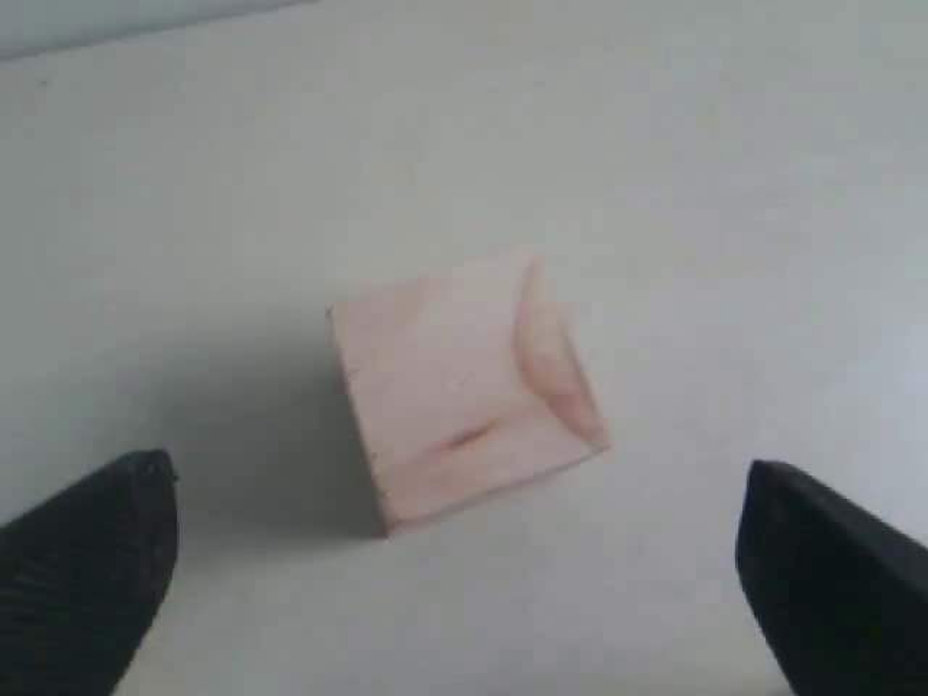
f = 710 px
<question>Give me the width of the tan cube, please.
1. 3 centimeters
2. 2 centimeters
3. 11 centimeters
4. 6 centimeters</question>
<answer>4</answer>
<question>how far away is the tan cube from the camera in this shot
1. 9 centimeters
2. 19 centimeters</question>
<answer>2</answer>
